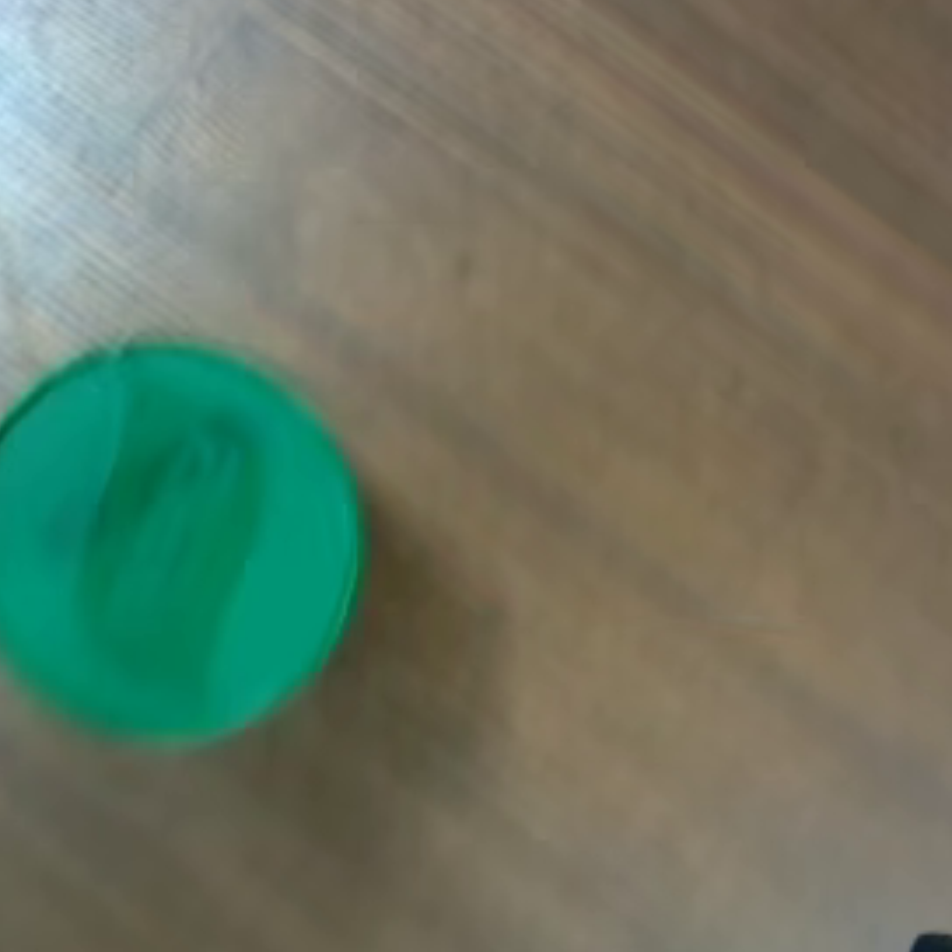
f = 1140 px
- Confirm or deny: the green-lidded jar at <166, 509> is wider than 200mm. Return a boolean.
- False
